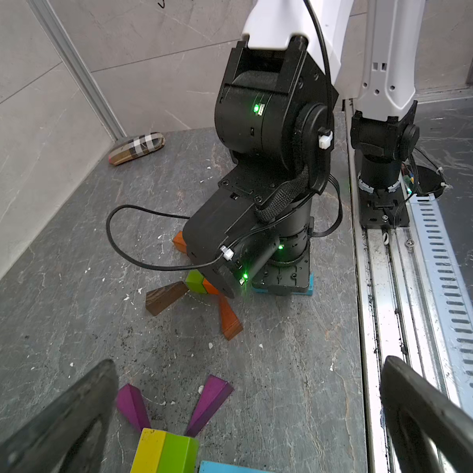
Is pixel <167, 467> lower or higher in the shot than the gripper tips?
Lower
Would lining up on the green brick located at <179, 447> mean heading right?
No
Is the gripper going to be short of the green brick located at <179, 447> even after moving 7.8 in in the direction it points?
No
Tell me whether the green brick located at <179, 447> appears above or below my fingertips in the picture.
Below
